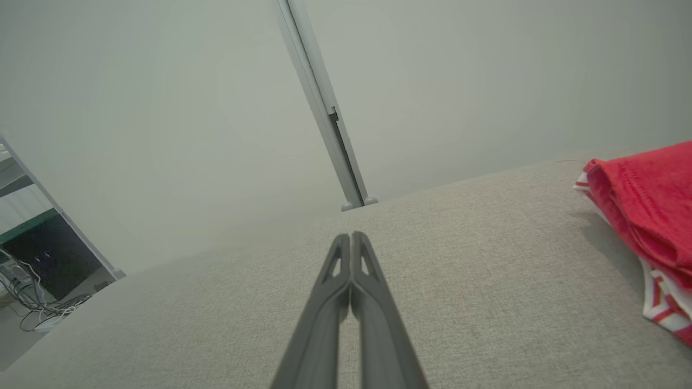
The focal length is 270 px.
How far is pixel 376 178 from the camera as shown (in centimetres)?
73.5

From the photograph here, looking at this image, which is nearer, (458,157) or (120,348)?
(120,348)

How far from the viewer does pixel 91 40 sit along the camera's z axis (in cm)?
62.9

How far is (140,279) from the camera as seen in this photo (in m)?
0.504

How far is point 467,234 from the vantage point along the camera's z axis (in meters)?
0.280

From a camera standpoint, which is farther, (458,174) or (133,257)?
(133,257)

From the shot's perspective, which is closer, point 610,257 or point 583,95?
point 610,257

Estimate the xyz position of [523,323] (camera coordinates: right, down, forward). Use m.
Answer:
(0.122, 0.073, 0.179)

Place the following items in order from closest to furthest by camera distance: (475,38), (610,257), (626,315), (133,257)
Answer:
1. (626,315)
2. (610,257)
3. (475,38)
4. (133,257)

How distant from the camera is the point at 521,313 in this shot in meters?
0.186

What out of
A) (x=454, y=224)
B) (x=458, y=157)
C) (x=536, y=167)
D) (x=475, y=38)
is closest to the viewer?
(x=454, y=224)

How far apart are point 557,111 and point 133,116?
1082 mm

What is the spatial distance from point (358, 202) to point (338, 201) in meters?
0.059

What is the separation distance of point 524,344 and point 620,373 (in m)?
0.048

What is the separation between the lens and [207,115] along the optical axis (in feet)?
2.286

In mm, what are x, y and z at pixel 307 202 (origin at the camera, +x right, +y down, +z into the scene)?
(-114, -41, 792)

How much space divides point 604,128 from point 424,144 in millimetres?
421

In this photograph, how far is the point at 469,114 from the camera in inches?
24.77

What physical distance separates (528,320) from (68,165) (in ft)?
3.954

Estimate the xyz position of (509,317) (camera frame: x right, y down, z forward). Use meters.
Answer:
(0.116, 0.072, 0.186)

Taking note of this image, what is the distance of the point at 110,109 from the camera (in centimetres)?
71.2

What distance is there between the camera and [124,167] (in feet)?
2.605

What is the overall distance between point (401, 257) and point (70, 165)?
1.085 meters
